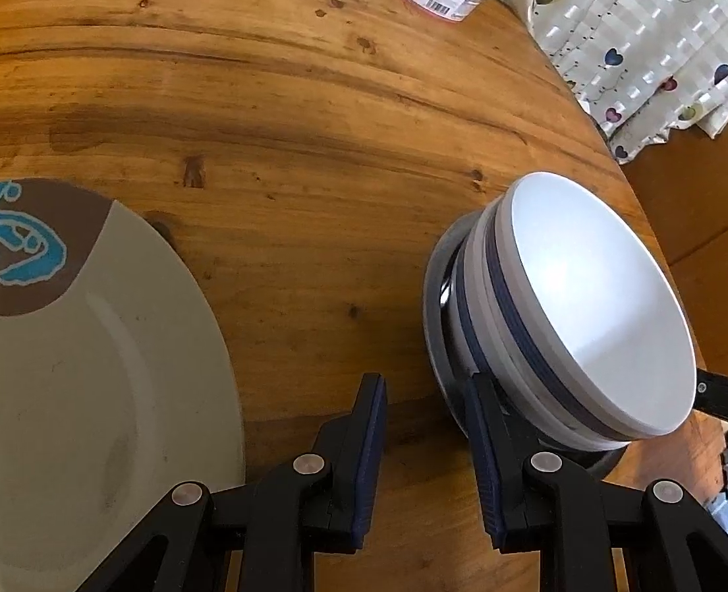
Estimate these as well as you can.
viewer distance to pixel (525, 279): 109 millimetres
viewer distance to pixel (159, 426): 97 millimetres
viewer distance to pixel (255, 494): 73 millimetres
